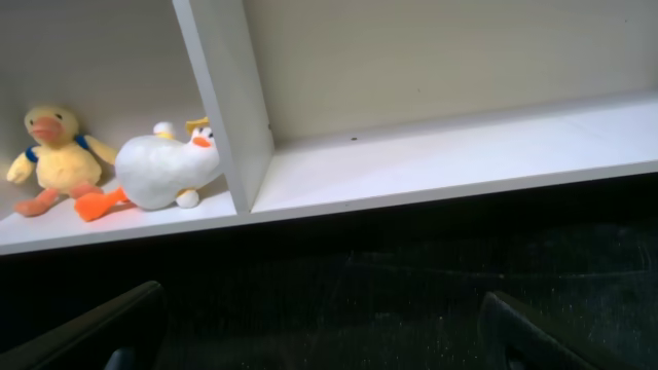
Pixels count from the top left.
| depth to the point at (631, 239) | 35 centimeters. |
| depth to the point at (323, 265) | 38 centimeters. |
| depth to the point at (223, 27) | 31 centimeters. |
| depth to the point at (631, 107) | 42 centimeters. |
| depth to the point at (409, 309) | 31 centimeters. |
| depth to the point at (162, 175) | 33 centimeters. |
